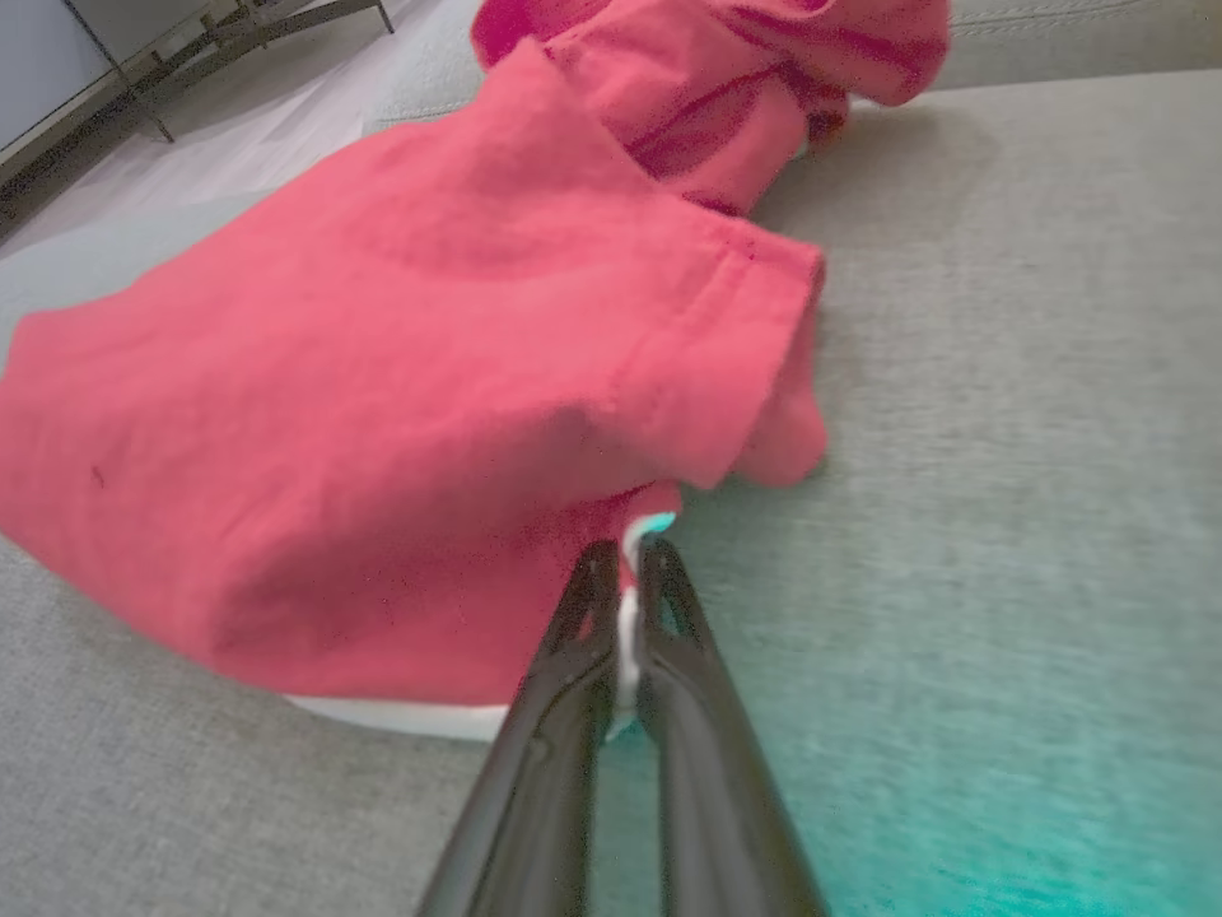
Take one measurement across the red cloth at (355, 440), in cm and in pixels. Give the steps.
Actual size ≈ 12.0 cm
Endpoints: (124, 617), (678, 196)
Apparent size = √((678 - 124)² + (617 - 196)²) = 696 px
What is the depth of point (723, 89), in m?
0.135
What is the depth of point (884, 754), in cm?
8.1
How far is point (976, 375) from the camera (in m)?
0.112
